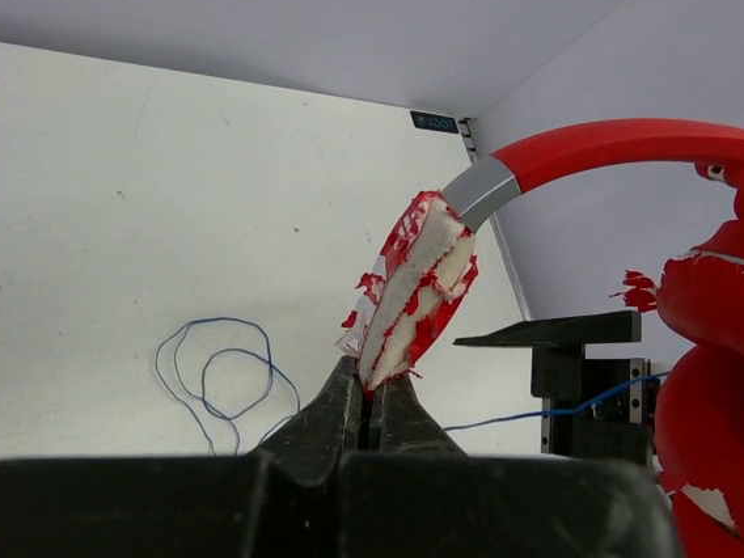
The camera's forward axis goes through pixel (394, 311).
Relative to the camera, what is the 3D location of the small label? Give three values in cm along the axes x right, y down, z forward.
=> (5.5, -32.8, 89.0)
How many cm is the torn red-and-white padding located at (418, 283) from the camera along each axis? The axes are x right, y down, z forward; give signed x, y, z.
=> (0.5, -0.6, 11.3)
